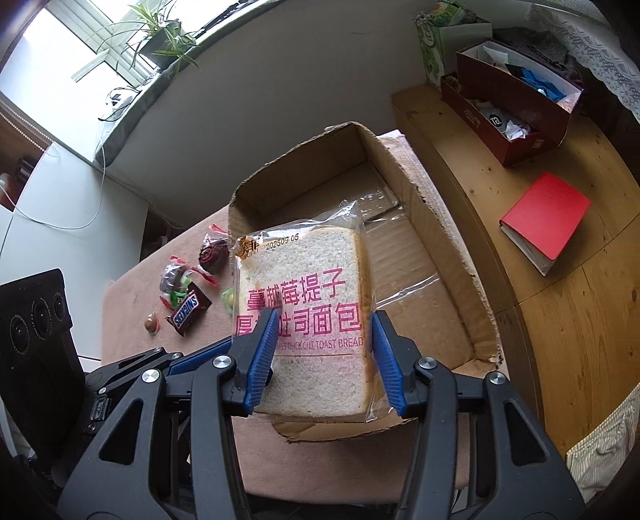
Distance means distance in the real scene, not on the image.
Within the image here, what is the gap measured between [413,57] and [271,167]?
661 mm

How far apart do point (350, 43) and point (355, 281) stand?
2.265 feet

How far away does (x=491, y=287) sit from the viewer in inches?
17.48

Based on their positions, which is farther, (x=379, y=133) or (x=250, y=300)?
(x=379, y=133)

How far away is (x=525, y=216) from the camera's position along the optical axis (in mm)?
364

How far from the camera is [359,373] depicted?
10.4 centimetres

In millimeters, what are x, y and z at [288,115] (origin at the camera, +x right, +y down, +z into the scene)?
(-102, -422, 671)

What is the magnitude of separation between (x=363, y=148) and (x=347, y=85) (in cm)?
51.8

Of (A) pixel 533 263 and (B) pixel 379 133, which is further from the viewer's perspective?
(B) pixel 379 133

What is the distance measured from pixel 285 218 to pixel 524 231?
44.0 centimetres

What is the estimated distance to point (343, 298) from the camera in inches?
4.51

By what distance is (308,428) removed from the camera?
0.506ft

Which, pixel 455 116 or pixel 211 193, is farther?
pixel 211 193

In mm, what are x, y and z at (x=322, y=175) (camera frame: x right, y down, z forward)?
(2, -92, 284)

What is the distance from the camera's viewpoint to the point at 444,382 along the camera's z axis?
64 millimetres

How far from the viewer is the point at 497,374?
0.206 feet

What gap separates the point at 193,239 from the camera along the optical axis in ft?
1.226

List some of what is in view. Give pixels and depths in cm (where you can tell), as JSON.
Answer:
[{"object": "open cardboard box", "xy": [436, 240], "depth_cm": 18.0}, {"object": "dark red carton", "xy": [516, 108]}, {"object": "red binder", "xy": [548, 216]}]
